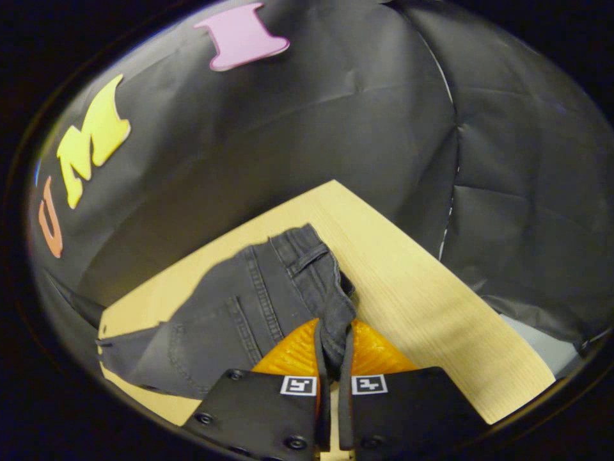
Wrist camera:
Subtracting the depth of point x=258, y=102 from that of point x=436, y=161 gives 11.8 centimetres.
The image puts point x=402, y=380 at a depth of 5.3 centimetres.
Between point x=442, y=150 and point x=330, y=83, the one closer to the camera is point x=330, y=83.
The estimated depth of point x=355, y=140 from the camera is 40.9 centimetres.
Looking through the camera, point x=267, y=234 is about 36.7 centimetres away.
